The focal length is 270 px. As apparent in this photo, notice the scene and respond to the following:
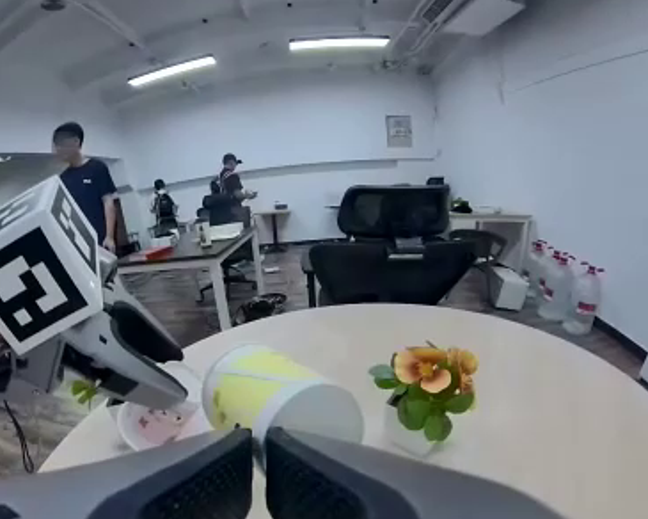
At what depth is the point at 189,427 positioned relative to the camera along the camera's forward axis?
0.197 m

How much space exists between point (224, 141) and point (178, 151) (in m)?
0.874

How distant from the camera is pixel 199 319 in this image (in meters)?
2.304

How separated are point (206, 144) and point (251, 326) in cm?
462.9

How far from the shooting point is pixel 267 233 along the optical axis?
478.2 centimetres

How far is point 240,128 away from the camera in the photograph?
428.2cm

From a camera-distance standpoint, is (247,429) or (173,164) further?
(173,164)

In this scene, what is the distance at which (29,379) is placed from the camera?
91mm

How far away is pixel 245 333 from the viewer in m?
0.582

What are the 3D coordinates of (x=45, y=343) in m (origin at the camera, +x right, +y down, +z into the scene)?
(-0.157, 0.044, 0.097)

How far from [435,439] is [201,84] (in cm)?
539.9

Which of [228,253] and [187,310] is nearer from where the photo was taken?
[228,253]

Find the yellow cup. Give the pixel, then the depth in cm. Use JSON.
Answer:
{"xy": [277, 390], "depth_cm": 10.8}

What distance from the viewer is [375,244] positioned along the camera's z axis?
2.481 feet

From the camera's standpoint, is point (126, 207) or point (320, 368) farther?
point (126, 207)

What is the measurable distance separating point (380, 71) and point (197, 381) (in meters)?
5.361

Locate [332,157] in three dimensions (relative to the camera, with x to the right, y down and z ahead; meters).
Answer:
(0.183, -1.724, 4.563)

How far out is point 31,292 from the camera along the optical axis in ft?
0.286
